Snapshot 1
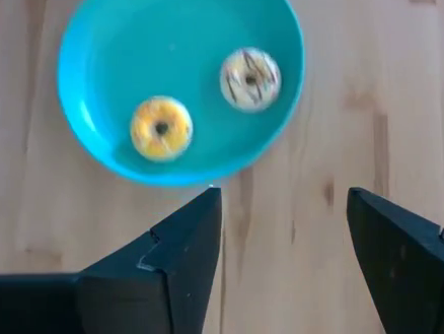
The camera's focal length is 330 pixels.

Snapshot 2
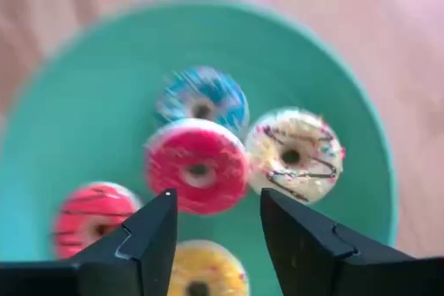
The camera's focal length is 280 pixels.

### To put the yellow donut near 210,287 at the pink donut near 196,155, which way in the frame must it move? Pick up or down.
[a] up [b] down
[a]

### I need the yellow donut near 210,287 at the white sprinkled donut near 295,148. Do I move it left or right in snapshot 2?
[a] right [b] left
[a]

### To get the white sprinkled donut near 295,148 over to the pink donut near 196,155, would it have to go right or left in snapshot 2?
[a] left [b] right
[a]

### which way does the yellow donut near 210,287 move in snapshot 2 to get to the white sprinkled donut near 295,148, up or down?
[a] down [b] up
[b]

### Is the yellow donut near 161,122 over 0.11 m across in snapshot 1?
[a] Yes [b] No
[b]

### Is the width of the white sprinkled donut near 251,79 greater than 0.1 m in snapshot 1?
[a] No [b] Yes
[a]

